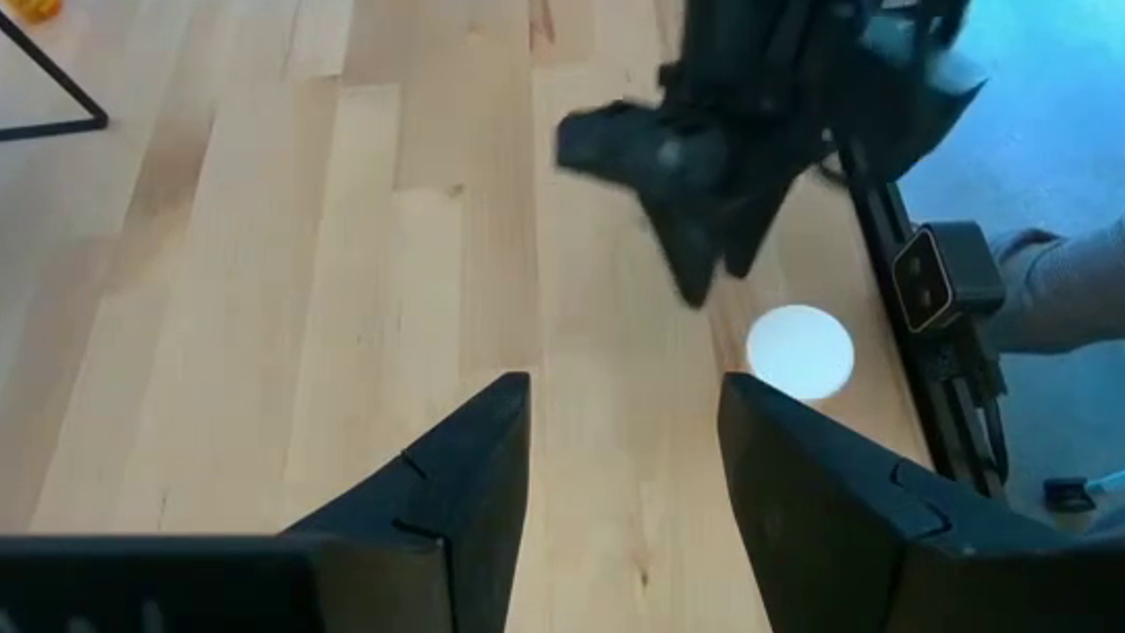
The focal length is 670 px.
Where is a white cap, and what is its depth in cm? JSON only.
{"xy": [798, 343], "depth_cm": 36.5}
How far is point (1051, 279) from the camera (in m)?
0.816
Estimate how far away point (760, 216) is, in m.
0.309
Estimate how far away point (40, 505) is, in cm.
36.6
